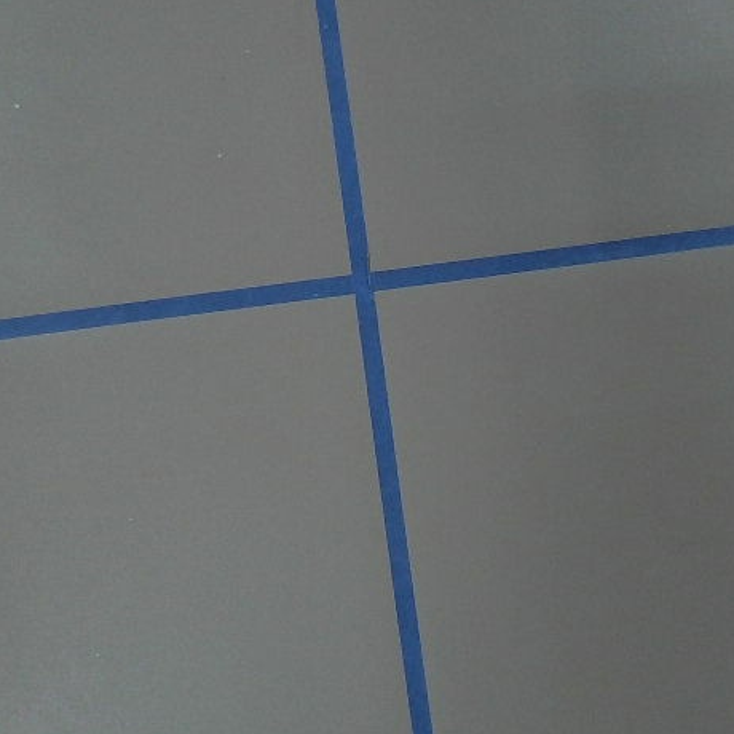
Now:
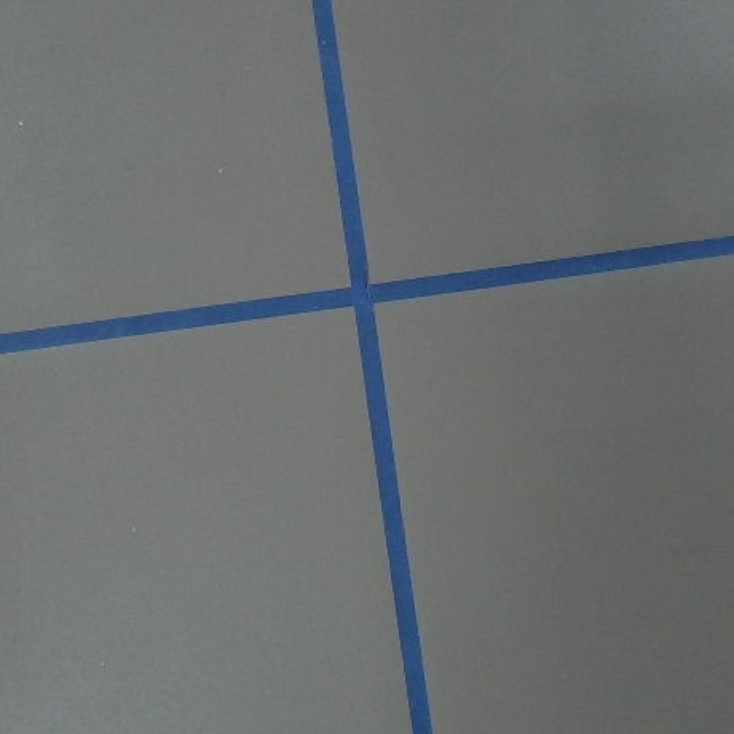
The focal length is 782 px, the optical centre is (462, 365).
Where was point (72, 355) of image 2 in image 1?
[68, 341]
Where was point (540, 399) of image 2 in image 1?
[541, 389]
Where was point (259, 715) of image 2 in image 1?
[256, 706]
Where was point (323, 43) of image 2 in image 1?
[324, 28]
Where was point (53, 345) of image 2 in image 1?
[49, 332]
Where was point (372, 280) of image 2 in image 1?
[373, 267]
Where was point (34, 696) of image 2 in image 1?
[29, 686]
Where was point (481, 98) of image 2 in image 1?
[483, 84]
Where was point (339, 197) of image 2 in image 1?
[339, 183]
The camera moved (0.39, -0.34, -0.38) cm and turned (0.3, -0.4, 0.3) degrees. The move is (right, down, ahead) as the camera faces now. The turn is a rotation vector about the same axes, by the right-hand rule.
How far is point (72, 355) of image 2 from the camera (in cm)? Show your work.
Match in image 1: (68, 341)
Lens distortion: small
With the camera's turn undone = (68, 341) rotated by (-0.3, 0.4, -0.3) degrees = (75, 347)
Parallax in y = 347 - 355 = -8 px, too small to triangulate
Depth by eye ≈ 42.2 cm
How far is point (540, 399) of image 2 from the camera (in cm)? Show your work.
Match in image 1: (541, 389)
Lens distortion: small
With the camera's turn undone = (541, 389) rotated by (-0.3, 0.4, -0.3) degrees = (547, 393)
Parallax in x = 547 - 540 = 7 px, too small to triangulate
Depth by eye ≈ 42.6 cm
